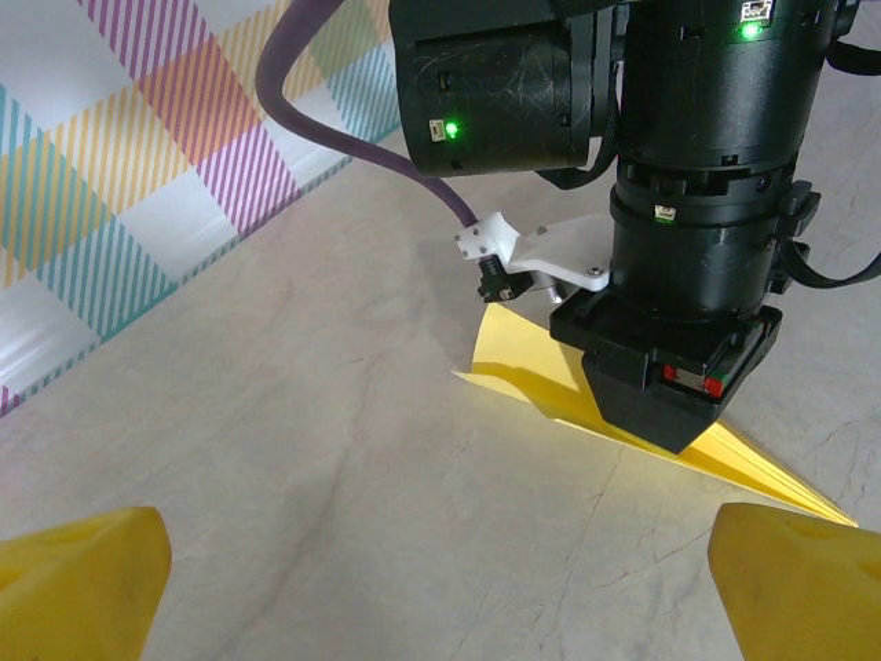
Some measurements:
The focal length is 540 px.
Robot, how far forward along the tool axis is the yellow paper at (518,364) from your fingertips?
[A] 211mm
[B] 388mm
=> A
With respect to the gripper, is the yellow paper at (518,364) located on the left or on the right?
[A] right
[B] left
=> A
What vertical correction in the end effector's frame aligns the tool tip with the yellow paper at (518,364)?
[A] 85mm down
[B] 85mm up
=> A
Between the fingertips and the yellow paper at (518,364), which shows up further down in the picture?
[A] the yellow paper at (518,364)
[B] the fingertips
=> B
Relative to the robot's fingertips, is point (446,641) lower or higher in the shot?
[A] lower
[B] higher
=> A
